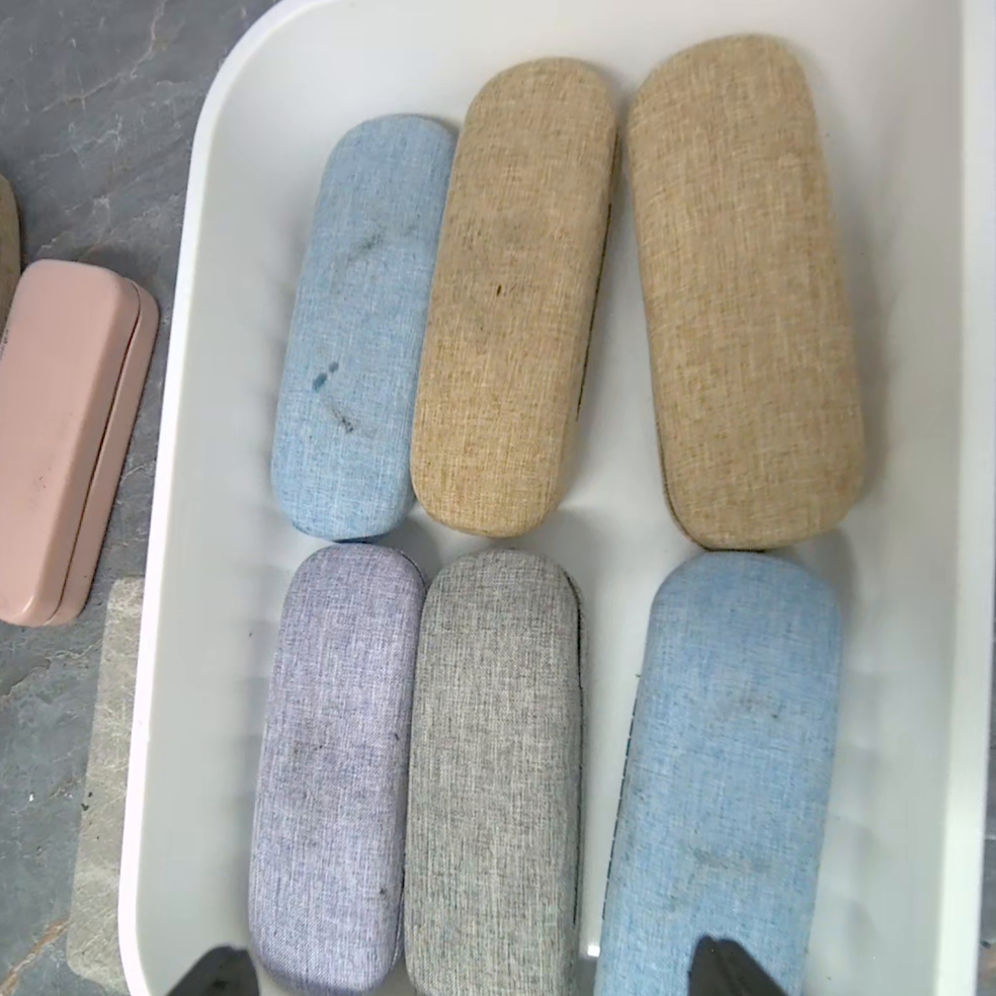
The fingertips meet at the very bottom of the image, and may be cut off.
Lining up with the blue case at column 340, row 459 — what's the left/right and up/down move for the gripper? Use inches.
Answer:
left: 2.1; up: 0.5
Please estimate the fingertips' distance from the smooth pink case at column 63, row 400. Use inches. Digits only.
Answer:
12.7
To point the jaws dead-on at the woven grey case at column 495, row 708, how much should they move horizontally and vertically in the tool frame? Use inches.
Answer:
right: 0.2; down: 1.8
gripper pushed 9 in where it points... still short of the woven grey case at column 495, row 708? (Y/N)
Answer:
N
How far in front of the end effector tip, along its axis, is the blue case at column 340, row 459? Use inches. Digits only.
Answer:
7.5
